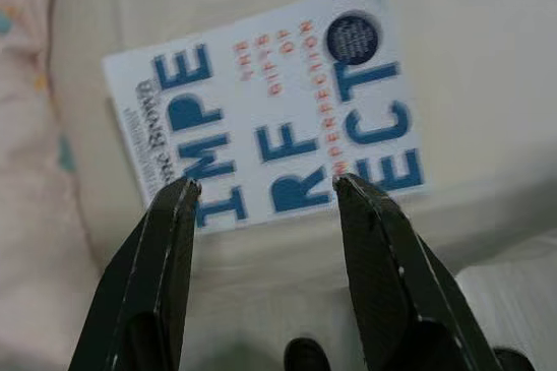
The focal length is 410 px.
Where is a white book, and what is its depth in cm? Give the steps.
Position in the image: (275, 120)
Endpoints: (133, 162), (403, 80)
Apparent size = √((403 − 133)² + (162 − 80)²) = 282 px
Real size ≈ 20.4 cm
Distance from the camera = focal length × real size ÷ apparent size = 410 × 20.4 ÷ 282 = 29.7 cm
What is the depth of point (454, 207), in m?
0.286
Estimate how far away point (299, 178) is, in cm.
29.5
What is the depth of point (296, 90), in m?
0.290
